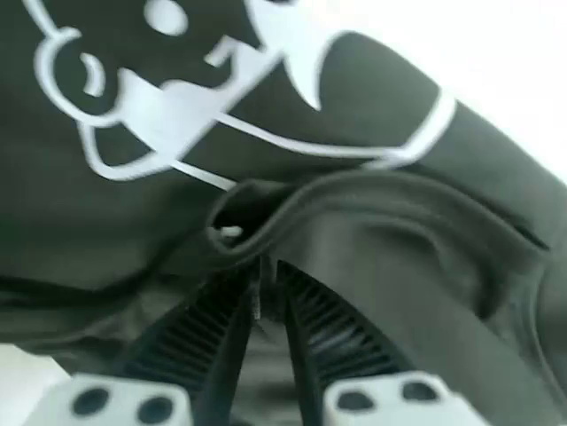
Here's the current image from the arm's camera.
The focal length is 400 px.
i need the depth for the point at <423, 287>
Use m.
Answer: 0.146
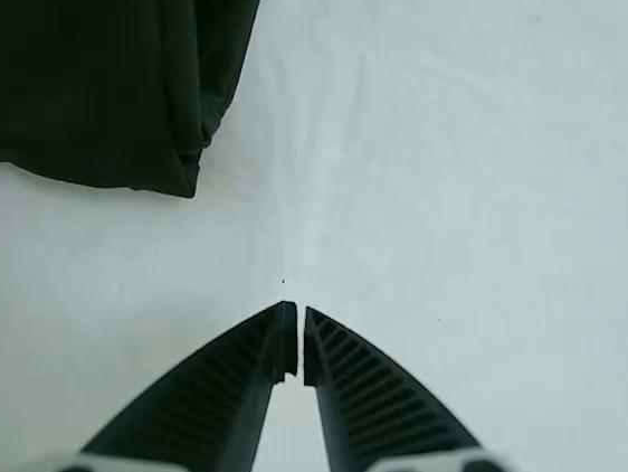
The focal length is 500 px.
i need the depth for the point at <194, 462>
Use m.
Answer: 0.079
